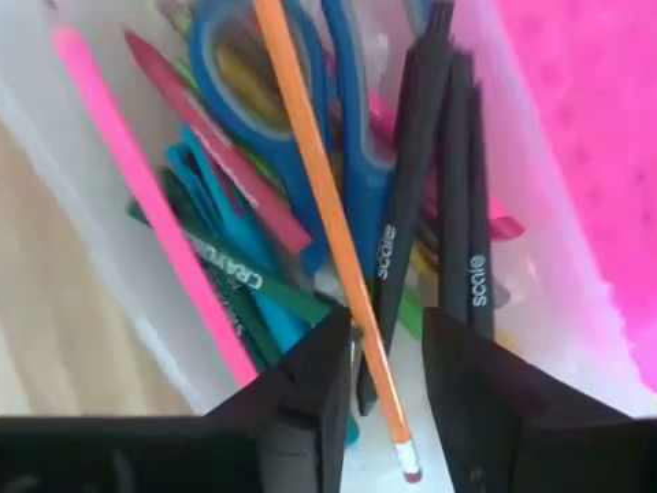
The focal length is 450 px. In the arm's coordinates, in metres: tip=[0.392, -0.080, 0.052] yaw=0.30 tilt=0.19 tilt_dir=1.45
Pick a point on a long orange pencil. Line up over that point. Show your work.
Long orange pencil: at (305, 134)
Spot straight below the gripper: (367, 283)
Gap right in the picture ≈ -0.019 m
Gap up in the picture ≈ 0.047 m
Picture right, in the arm's axes = (cos(yaw), sin(yaw)) = (cos(0.30), sin(0.30)) = (0.955, 0.296)
Picture up, in the arm's axes = (-sin(yaw), cos(yaw)) = (-0.296, 0.955)
Move = gap right × picture right + gap up × picture up = -0.019 × (0.955, 0.296) + 0.047 × (-0.296, 0.955) = (-0.032, 0.039) m
New position = tip + move = (0.392, -0.080) + (-0.032, 0.039) = (0.360, -0.041) m
Distance to move = √((-0.032)² + 0.039²) = 0.050 m
Lined up before the move (within 0.02 m)? 0.050 ≥ 0.02, so no
